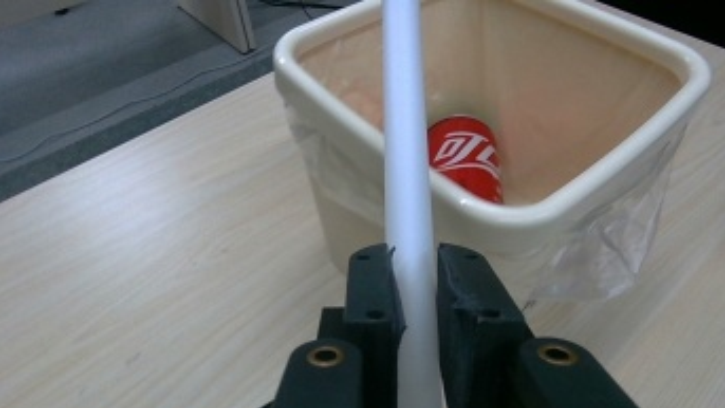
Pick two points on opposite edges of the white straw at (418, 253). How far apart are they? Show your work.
Physical size ~ 1.0 cm
Opposite edges: (392, 254), (436, 253)
Size in pixels = sqrt((436 - 392)**2 + (254 - 253)**2) = 44 px
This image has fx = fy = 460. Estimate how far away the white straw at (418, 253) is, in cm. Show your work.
Distance from the camera = focal length * physical size / size in pixels = 460 * 1.0 / 44 = 10.5 cm
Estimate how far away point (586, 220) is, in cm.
18.7
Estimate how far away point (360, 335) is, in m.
0.076
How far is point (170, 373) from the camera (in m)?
0.279
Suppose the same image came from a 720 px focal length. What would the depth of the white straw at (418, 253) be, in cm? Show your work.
Distance from the camera = focal length * physical size / size in pixels = 720 * 1.0 / 44 = 16.4 cm
